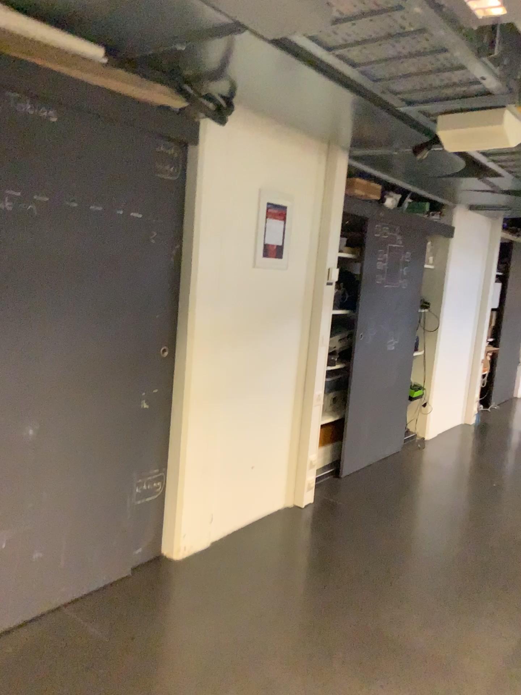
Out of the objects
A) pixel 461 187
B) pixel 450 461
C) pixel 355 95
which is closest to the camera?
pixel 355 95

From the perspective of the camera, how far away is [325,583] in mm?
2805

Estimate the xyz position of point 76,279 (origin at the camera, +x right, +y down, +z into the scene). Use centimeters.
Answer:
(-73, -26, 227)

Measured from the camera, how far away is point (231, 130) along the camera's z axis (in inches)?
110

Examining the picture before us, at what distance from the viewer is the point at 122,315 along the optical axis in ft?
8.14

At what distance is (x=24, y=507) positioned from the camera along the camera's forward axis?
2.24 m

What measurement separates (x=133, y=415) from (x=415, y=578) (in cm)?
163

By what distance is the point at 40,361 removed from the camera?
7.21 feet

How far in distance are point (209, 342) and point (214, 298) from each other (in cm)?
22

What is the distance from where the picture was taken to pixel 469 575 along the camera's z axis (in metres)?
2.98

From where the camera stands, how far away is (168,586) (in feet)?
8.73

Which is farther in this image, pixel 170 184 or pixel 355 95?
pixel 170 184

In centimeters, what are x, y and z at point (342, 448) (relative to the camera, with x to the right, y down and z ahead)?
(60, 76, 430)

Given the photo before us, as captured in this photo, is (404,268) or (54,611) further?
(404,268)

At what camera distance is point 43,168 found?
82.6 inches

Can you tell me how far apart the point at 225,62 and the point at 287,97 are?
0.61m

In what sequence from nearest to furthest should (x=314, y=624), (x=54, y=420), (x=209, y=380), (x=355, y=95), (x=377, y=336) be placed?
1. (x=355, y=95)
2. (x=54, y=420)
3. (x=314, y=624)
4. (x=209, y=380)
5. (x=377, y=336)

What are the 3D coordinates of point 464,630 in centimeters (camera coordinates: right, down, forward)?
(88, 124, 251)

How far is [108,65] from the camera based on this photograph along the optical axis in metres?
2.05

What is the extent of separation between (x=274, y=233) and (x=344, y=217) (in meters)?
1.04

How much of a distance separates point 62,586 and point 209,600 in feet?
2.08

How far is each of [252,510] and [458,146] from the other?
2249mm

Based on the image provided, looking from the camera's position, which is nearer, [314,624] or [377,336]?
[314,624]
